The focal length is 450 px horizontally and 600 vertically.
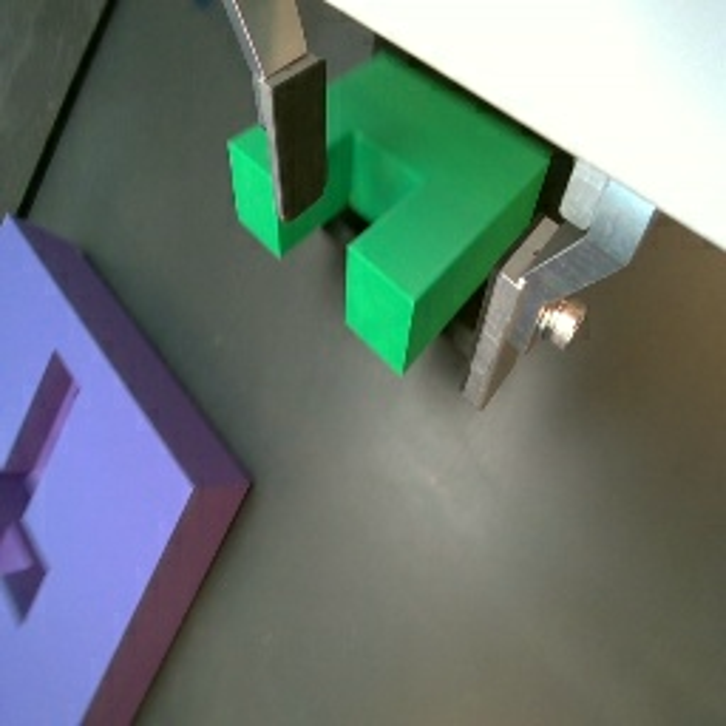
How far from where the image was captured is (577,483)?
20.7 cm

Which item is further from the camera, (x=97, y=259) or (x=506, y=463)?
(x=97, y=259)

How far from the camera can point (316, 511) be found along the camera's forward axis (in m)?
0.26

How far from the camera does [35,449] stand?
30.1 cm

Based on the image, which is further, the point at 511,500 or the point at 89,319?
the point at 89,319

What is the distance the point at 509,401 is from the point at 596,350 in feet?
0.14

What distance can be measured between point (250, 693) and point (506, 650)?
149mm

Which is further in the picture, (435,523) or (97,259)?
(97,259)

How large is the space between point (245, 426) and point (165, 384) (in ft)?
0.19

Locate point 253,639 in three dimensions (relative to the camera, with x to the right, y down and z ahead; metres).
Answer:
(-0.060, 0.123, 0.264)

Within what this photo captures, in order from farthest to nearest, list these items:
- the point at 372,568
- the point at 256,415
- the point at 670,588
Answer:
the point at 256,415, the point at 372,568, the point at 670,588

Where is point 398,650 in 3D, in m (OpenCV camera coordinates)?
(0.023, 0.112, 0.231)

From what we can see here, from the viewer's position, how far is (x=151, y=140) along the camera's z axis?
0.34 metres

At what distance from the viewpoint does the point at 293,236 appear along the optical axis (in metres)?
0.20

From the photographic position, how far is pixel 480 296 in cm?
22.9

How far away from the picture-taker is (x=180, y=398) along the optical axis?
28.8cm

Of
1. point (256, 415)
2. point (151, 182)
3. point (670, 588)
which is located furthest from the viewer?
point (151, 182)

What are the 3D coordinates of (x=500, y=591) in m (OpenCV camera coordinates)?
(0.071, 0.082, 0.215)

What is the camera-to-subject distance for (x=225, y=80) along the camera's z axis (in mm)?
320

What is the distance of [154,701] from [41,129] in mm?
361

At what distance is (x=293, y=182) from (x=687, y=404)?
183 mm

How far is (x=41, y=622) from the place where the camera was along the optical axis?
26.0 centimetres

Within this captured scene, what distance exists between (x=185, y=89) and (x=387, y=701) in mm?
341
